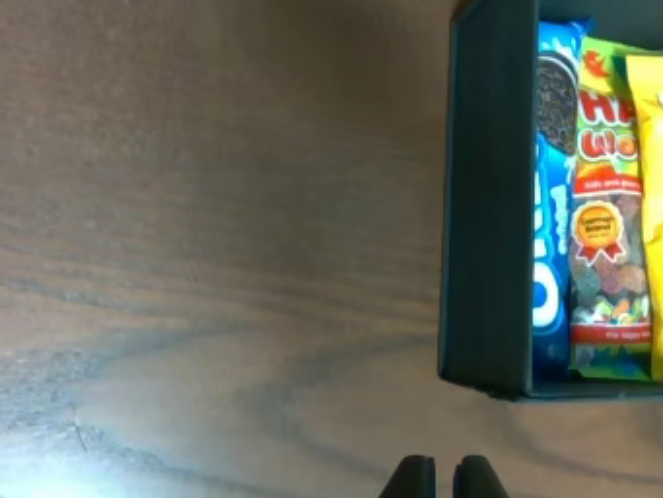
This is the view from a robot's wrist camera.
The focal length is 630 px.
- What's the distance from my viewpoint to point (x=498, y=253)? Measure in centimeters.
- about 25.4 cm
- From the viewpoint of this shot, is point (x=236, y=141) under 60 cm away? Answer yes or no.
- yes
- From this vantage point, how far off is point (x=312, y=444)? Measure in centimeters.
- about 28.7 cm
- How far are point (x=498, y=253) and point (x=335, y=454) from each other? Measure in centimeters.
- about 11.8 cm
